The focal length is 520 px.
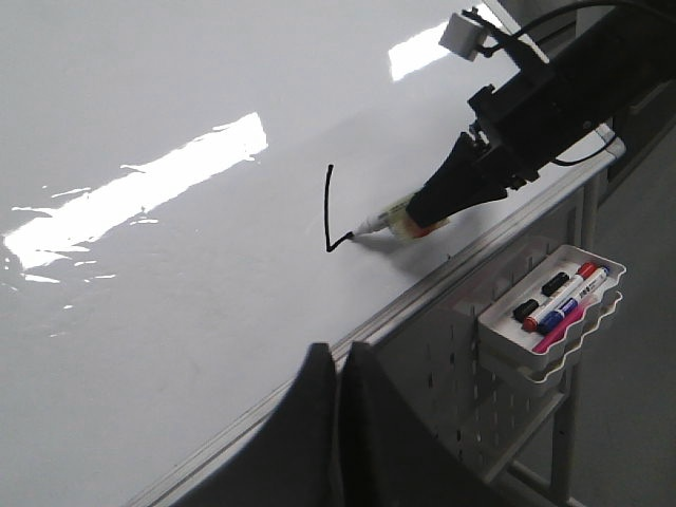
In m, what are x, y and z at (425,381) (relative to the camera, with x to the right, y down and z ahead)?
(0.093, 0.161, 0.564)

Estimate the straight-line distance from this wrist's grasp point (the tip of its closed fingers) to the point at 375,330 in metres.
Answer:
0.29

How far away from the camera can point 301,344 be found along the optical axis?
383mm

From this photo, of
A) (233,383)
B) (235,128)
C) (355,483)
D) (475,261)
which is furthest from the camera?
(475,261)

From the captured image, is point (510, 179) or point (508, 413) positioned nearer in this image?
point (510, 179)

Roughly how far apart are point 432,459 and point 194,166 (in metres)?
0.37

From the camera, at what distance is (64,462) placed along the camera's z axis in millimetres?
307

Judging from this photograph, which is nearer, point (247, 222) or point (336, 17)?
point (247, 222)

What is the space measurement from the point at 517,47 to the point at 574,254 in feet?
1.39

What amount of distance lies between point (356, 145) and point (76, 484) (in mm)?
329

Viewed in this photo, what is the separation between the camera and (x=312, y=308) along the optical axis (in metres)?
0.40

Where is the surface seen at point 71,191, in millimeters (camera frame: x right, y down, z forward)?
(-187, -29, 368)

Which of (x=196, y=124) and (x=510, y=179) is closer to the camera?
(x=510, y=179)

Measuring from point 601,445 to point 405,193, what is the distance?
1.12 meters

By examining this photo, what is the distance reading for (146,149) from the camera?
400 mm

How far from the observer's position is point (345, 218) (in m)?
0.44

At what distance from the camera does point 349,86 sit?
19.67 inches

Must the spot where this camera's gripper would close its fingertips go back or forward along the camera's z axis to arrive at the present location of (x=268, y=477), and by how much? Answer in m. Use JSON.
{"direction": "back", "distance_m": 0.051}

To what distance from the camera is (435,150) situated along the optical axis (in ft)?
1.66

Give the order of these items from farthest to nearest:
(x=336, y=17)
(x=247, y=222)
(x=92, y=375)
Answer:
(x=336, y=17)
(x=247, y=222)
(x=92, y=375)

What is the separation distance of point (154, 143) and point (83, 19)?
0.389 ft

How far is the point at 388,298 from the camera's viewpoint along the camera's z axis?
0.42 meters

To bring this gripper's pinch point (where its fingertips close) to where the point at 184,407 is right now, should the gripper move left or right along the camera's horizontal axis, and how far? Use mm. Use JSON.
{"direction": "left", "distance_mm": 100}

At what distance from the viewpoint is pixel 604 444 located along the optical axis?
126.9 centimetres

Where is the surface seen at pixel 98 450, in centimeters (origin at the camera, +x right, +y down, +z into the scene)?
(-14.4, 13.0, 31.5)

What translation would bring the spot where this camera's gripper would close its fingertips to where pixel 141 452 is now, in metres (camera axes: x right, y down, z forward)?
(-0.121, 0.102, 0.206)
